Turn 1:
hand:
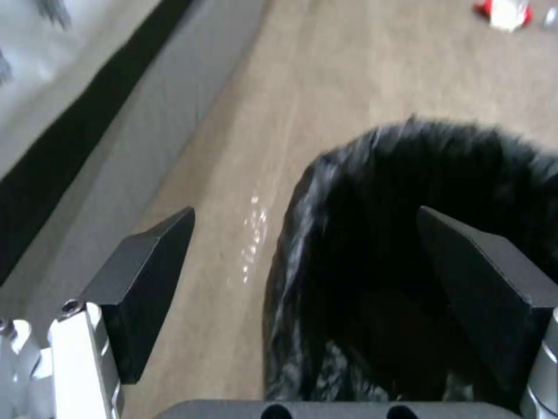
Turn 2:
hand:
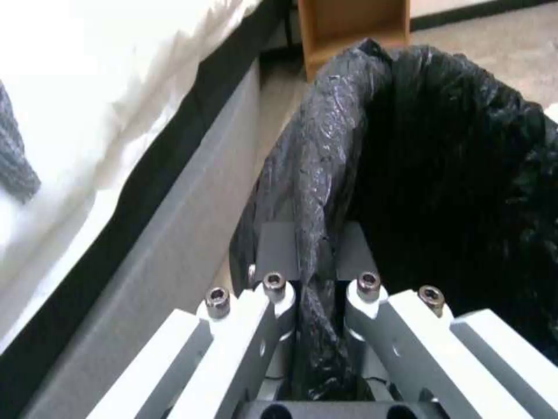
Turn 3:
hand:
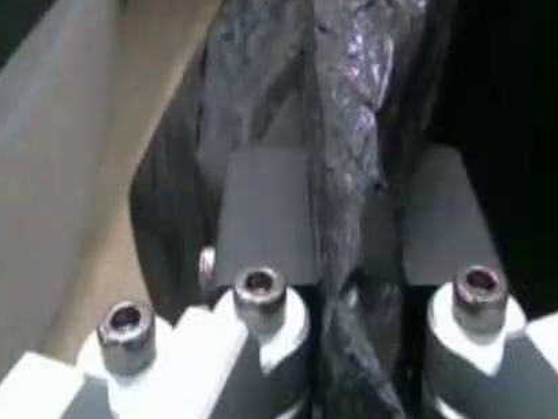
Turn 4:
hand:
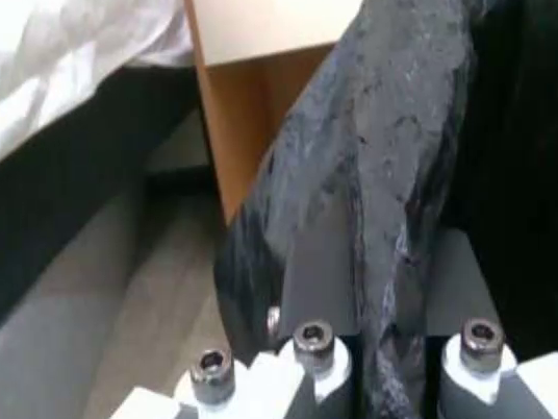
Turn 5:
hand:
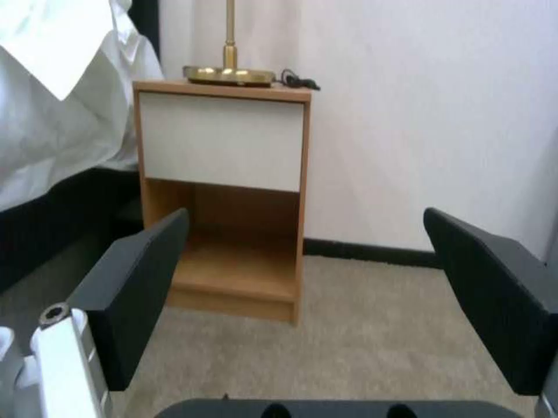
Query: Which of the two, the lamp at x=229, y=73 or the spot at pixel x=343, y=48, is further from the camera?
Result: spot at pixel x=343, y=48
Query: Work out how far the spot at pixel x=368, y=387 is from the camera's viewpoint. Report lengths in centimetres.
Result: 60.9
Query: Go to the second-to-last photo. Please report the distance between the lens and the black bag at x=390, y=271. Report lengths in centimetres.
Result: 9.7
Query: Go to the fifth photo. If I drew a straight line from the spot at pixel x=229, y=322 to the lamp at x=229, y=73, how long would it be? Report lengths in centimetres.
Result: 46.0
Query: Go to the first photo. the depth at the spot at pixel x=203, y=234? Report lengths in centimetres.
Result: 49.6
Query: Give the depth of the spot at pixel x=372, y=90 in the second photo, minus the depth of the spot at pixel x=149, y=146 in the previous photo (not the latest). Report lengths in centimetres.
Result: -67.3
